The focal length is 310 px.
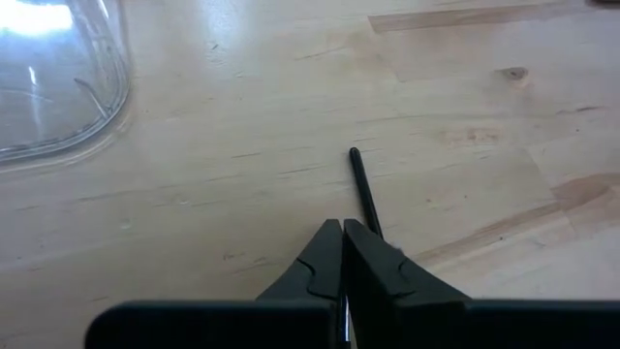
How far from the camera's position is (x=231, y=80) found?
123mm

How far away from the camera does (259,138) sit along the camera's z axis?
117 millimetres

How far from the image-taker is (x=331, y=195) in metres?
0.113

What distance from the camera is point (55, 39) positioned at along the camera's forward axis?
11.8 centimetres

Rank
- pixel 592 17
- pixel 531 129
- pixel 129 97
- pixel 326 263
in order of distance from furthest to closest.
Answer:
pixel 592 17 → pixel 531 129 → pixel 129 97 → pixel 326 263

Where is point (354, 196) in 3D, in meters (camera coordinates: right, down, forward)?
(0.015, 0.007, 0.114)

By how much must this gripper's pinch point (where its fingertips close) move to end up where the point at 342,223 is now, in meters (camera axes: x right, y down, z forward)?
(0.000, -0.003, 0.000)

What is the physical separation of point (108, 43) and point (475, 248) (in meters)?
0.160

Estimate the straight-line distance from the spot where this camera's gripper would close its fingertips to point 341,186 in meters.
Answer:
0.017

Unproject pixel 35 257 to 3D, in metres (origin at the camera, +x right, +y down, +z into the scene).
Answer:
(-0.082, 0.023, 0.091)

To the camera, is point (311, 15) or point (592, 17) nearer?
point (311, 15)

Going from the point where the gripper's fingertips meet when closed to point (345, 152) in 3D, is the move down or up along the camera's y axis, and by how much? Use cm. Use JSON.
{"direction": "up", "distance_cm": 2.8}

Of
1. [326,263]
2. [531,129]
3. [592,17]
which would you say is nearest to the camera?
[326,263]

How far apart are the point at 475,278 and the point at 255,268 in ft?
0.252

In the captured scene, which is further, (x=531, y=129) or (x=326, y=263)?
(x=531, y=129)

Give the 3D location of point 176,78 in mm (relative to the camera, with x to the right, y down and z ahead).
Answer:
(-52, -38, 120)

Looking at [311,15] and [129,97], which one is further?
[311,15]

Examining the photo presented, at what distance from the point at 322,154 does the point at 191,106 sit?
5.2cm

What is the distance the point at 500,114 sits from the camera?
13.9 cm

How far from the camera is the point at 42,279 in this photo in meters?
0.089

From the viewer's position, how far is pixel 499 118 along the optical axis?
0.455 feet

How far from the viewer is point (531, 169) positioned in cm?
13.2

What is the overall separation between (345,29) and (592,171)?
0.127m

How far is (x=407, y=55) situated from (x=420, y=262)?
9.1 cm

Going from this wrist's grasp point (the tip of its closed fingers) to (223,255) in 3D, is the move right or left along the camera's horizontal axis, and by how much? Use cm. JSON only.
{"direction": "left", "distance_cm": 3.9}

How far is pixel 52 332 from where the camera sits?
8.6cm
